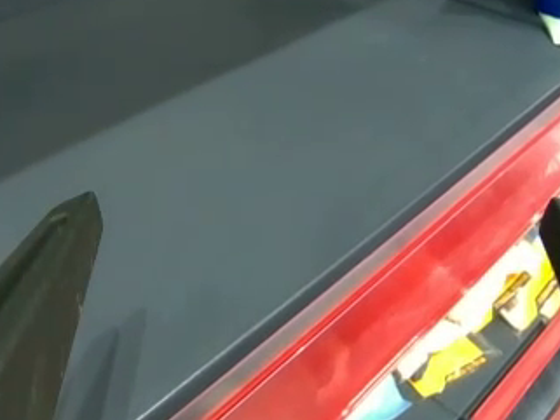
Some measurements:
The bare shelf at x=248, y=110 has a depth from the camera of 30 cm.
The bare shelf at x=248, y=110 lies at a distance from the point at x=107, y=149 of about 8 cm.
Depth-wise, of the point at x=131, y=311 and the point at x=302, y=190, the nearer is the point at x=131, y=311.
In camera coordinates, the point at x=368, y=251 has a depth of 23 cm.
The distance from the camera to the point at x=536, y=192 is 29 cm.
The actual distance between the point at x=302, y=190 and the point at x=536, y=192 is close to 12 cm.
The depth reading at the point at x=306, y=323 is 19 cm.
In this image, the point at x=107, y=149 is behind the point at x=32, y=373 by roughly 18 cm.
